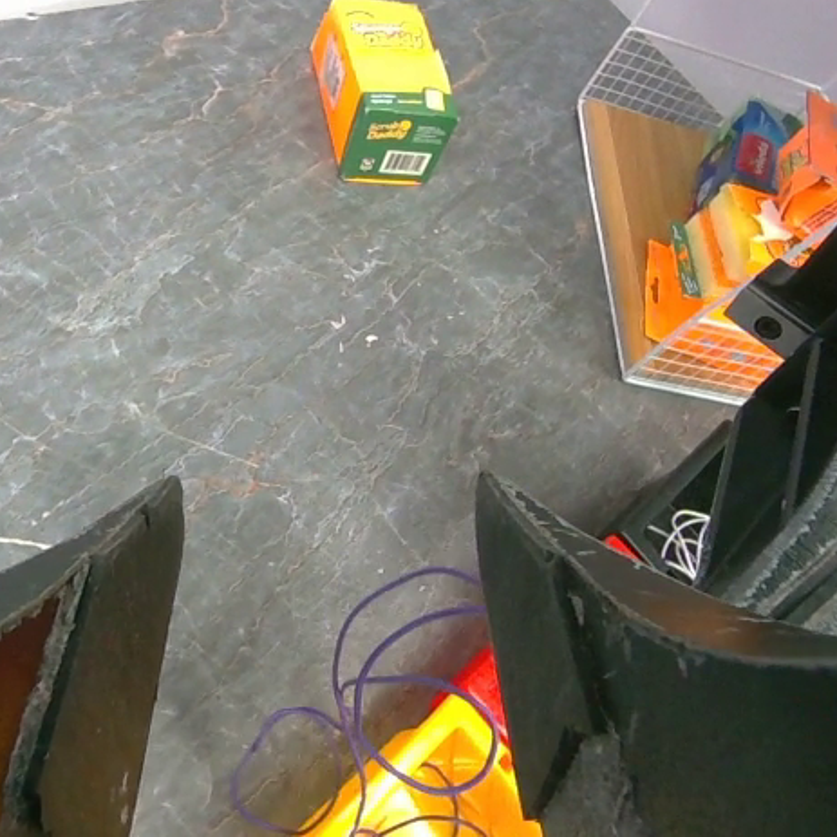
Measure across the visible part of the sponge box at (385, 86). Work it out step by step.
True size ≈ 9.7 cm
Edges: (322, 102), (445, 73)
Size in pixels = √((445 − 322)² + (102 − 73)²) = 126 px
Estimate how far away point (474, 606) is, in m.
0.407
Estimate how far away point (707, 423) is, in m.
0.516
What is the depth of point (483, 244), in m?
0.540
